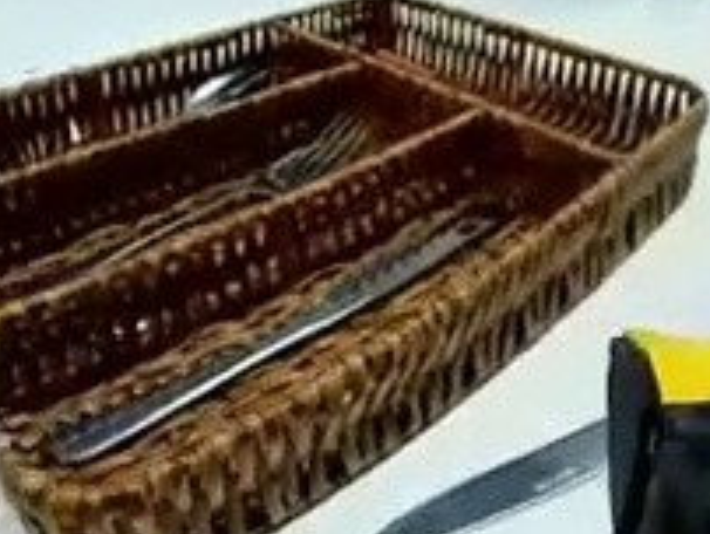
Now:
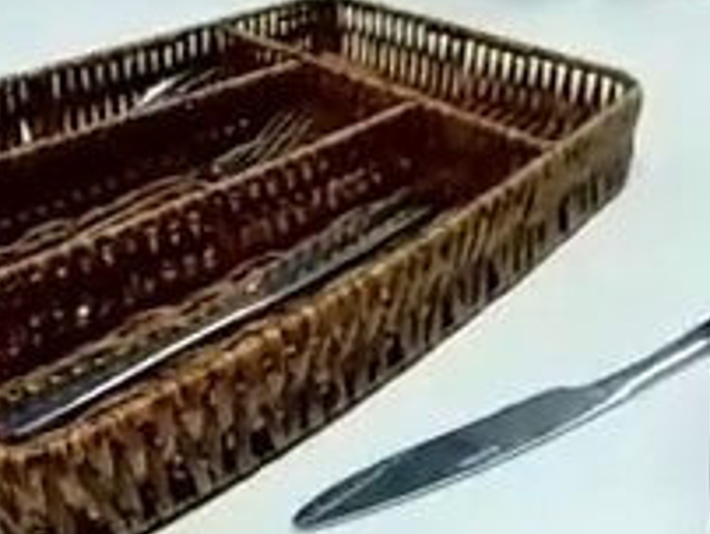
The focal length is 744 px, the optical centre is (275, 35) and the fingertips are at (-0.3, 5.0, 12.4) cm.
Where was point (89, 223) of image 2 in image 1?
[151, 233]
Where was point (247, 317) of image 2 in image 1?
[317, 334]
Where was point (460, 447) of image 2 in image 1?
[535, 471]
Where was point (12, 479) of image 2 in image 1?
[85, 517]
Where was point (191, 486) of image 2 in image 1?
[263, 514]
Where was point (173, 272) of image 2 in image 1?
[237, 285]
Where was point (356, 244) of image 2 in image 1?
[421, 255]
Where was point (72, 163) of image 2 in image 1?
[126, 167]
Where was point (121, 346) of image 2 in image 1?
[182, 364]
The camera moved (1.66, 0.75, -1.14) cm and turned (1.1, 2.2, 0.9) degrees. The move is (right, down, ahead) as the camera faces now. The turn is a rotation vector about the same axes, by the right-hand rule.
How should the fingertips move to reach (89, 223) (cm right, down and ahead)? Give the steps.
Same point in image 1: (151, 233)
Lens distortion: too large to triangulate
Estimated depth ≈ 33.5 cm
Right of the camera ≈ -8.8 cm
Down from the camera ≈ 8.8 cm
From the fingertips = (right, down, depth) - fingertips = (-8.8, 8.8, 33.5) - (-0.3, 5.0, 12.4) = (-8.5, 3.8, 21.1) cm
Is that point where the fingertips would close? no
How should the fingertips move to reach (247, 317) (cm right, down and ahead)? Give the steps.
Same point in image 1: (317, 334)
Lens distortion: too large to triangulate
Estimated depth ≈ 26.8 cm
Right of the camera ≈ -1.0 cm
Down from the camera ≈ 10.7 cm
From the fingertips = (right, down, depth) - fingertips = (-1.0, 10.7, 26.8) - (-0.3, 5.0, 12.4) = (-0.7, 5.7, 14.4) cm
Is that point where the fingertips would close? no
